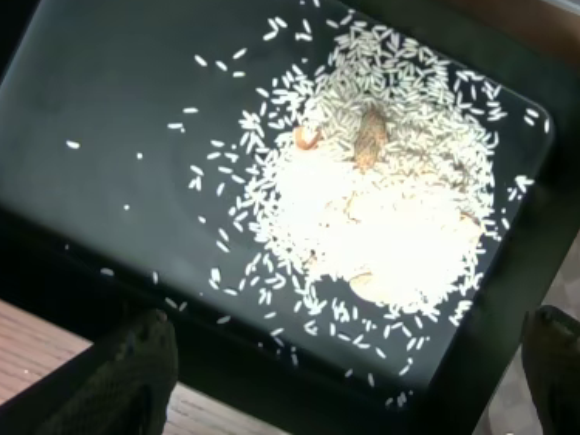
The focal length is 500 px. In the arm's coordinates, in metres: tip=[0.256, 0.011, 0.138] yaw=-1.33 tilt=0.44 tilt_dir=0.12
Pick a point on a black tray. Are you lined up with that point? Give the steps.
Black tray: at (10, 259)
Spot straight below the gripper: (325, 222)
Offset right in the picture ≈ -0.145 m
Offset up in the picture ≈ -0.018 m
Picture right, in the arm's axes = (cos(yaw), sin(yaw)) = (cos(-1.33), sin(-1.33)) = (0.238, -0.971)
Picture up, in the arm's axes = (-sin(yaw), cos(yaw)) = (0.971, 0.238)
Move = offset right × picture right + offset up × picture up = -0.145 × (0.238, -0.971) + (-0.018) × (0.971, 0.238) = (-0.052, 0.137) m
New position = tip + move = (0.256, 0.011) + (-0.052, 0.137) = (0.204, 0.148) m
Length of the move = √((-0.052)² + 0.137²) = 0.147 m
Lined up (within 0.02 m)? 0.147 ≥ 0.02, so no
